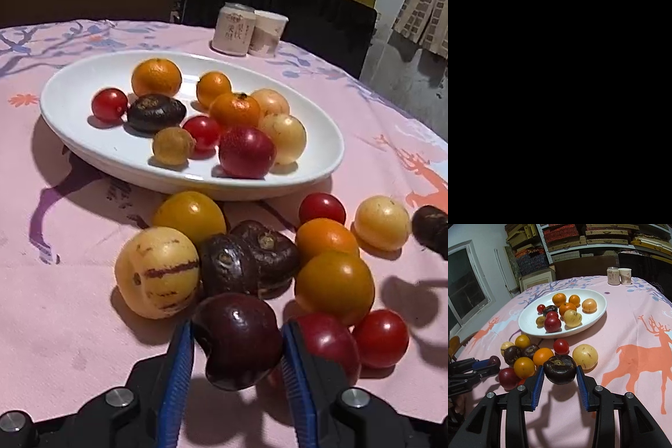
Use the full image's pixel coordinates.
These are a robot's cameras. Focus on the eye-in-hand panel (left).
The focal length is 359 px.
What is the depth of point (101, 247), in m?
0.18
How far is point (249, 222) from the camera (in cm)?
20.2
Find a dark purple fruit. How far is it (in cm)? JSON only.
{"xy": [240, 339], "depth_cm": 10.7}
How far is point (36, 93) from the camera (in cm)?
29.4
